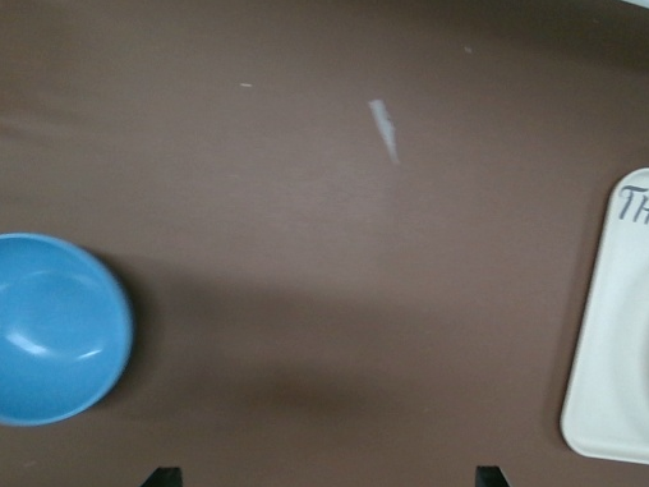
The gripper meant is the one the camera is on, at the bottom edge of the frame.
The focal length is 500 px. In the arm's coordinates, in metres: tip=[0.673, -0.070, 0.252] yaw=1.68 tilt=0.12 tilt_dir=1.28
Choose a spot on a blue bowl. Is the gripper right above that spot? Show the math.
Blue bowl: pixel (33, 329)
Where the gripper would land: (314, 323)
Offset right in the picture ~ -0.213 m
Offset up in the picture ~ 0.009 m
Picture right, in the arm's axes = (cos(yaw), sin(yaw)) = (cos(1.68), sin(1.68)) = (-0.109, 0.994)
Picture up, in the arm's axes = (-sin(yaw), cos(yaw)) = (-0.994, -0.109)
Move = offset right * picture right + offset up * picture up = -0.213 * (-0.109, 0.994) + 0.009 * (-0.994, -0.109) = (0.014, -0.213) m
New position = tip + move = (0.673, -0.070) + (0.014, -0.213) = (0.687, -0.283) m
Distance to move = sqrt(0.014**2 + (-0.213)**2) = 0.213 m
Lined up (within 0.02 m)? 0.213 >= 0.02, so no
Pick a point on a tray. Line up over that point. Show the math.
Tray: pixel (625, 361)
Where the gripper would land: (314, 323)
Offset right in the picture ~ 0.284 m
Offset up in the picture ~ -0.049 m
Picture right, in the arm's axes = (cos(yaw), sin(yaw)) = (cos(1.68), sin(1.68)) = (-0.109, 0.994)
Picture up, in the arm's axes = (-sin(yaw), cos(yaw)) = (-0.994, -0.109)
Move = offset right * picture right + offset up * picture up = 0.284 * (-0.109, 0.994) + (-0.049) * (-0.994, -0.109) = (0.018, 0.288) m
New position = tip + move = (0.673, -0.070) + (0.018, 0.288) = (0.691, 0.218) m
Distance to move = sqrt(0.018**2 + 0.288**2) = 0.289 m
Lined up before the move (within 0.02 m)? 0.289 >= 0.02, so no
